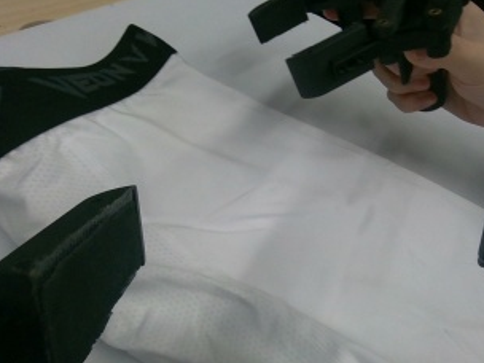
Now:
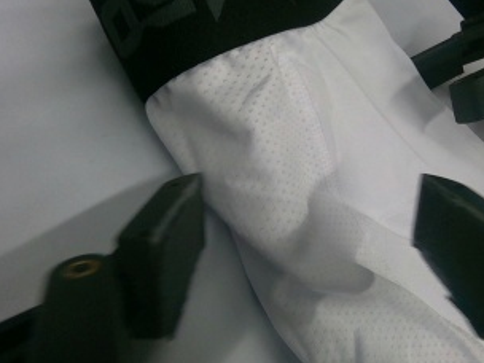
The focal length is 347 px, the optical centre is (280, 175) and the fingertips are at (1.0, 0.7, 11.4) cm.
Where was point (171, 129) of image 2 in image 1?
out of view
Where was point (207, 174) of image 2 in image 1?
[17, 235]
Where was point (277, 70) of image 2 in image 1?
[53, 152]
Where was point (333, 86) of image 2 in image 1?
[137, 141]
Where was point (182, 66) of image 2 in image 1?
out of view
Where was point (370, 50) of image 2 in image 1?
[194, 98]
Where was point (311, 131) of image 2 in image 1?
[103, 181]
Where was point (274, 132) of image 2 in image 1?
[47, 194]
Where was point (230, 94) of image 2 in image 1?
[10, 180]
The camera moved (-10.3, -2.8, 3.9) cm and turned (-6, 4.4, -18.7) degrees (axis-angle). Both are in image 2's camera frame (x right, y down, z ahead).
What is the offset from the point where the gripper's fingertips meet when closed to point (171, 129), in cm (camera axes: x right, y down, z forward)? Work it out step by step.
In image 1: out of view, so can't triangulate
Depth by eye ≈ 10.4 cm
Right of the camera = (x − centre x) × depth ÷ focal length = (171 − 280) × 10.4 ÷ 347 = -3.3 cm
Down from the camera = (y − centre y) × depth ÷ focal length = (129 − 175) × 10.4 ÷ 347 = -1.4 cm
From the fingertips = (right, down, depth) − fingertips = (-3.3, -1.4, 10.4) − (1.0, 0.7, 11.4) = (-4.3, -2.1, -1.0) cm
Between the fingers? no
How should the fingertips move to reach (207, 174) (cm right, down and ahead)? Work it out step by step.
In image 1: (17, 235)
Lens distortion: small
Corrected for the turn = (17, 235) rotated by (6, -4.4, 18.7) degrees = (-27, 104)
Shift in x = -27 − 207 = -234 px
Pixels from centre = -27 − 280 = -307 px
Depth = (focal length × move right − pixels from centre × move ahead) ÷ shift = (347 × (-10.3) − (-307) × 3.9) ÷ (-234) = (-3574.1 − (-1197.3)) ÷ (-234) = -2376.8 ÷ (-234) = 10.2 cm
Right of the camera = (x − centre x) × depth ÷ focal length = (207 − 280) × 10.2 ÷ 347 = -2.1 cm
Down from the camera = (y − centre y) × depth ÷ focal length = (174 − 175) × 10.2 ÷ 347 = 0.0 cm
From the fingertips = (right, down, depth) − fingertips = (-2.1, 0.0, 10.2) − (1.0, 0.7, 11.4) = (-3.1, -0.7, -1.2) cm
Between the fingers? maybe
